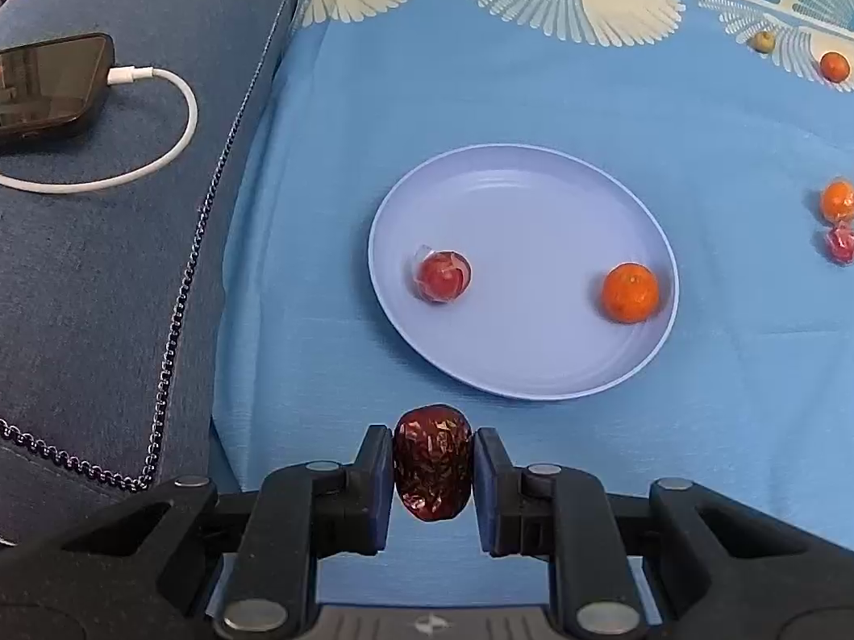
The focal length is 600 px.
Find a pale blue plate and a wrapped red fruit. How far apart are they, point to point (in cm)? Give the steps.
Pale blue plate: pixel (533, 354), depth ≈ 35.7 cm
Wrapped red fruit: pixel (443, 276), depth ≈ 35.9 cm
Gap across the image ≈ 7.2 cm
Depth gap = 35.9 - 35.7 = 0.2 cm
Distance = sqrt(gap across the image^2 + depth gap^2) = sqrt(7.2^2 + 0.2^2) = 7.2 cm
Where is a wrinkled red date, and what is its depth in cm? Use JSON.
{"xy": [432, 461], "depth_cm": 13.7}
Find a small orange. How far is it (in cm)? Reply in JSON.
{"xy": [834, 66], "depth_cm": 55.0}
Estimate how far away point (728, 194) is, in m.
0.451
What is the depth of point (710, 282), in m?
0.400
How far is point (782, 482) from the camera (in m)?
0.314
